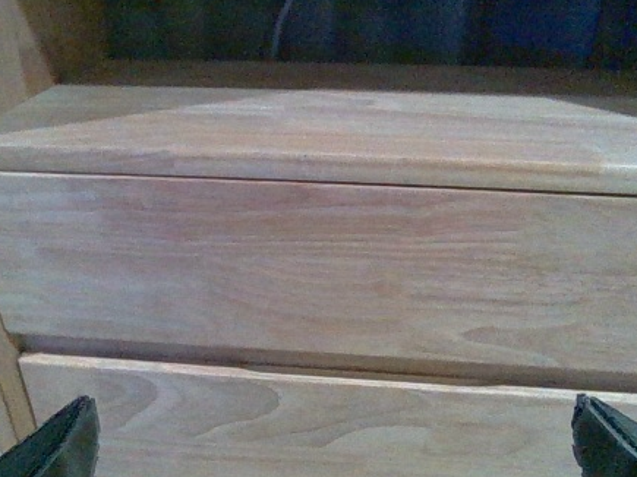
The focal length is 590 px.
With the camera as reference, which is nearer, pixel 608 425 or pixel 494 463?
pixel 608 425

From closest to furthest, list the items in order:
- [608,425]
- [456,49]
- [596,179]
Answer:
[608,425], [596,179], [456,49]

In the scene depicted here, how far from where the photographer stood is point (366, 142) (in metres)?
0.371

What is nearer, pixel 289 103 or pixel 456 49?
pixel 289 103

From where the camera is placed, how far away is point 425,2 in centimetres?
69.0

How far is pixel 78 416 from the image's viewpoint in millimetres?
87

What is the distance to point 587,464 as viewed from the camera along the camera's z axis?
96 mm

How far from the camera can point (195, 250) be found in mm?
377

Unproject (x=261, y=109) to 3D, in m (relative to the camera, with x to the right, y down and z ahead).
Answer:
(-0.043, -0.096, 0.442)

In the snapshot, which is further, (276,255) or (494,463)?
(494,463)

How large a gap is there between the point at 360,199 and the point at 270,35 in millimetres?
421

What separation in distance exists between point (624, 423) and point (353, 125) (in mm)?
331

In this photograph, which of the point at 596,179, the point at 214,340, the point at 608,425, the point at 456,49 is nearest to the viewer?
the point at 608,425

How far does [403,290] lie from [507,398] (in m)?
0.123

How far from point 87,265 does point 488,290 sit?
0.875ft

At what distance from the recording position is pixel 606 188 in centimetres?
34.6

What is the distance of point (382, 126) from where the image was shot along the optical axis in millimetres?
401

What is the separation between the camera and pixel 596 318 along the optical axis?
38.9 cm

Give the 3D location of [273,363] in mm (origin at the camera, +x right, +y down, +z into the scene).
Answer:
(-34, 93, 427)

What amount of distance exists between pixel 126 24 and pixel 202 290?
17.22 inches

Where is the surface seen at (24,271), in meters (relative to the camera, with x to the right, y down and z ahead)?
(-0.204, 0.023, 0.392)

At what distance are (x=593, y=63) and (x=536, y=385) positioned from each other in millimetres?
456

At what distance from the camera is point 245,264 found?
0.380 meters
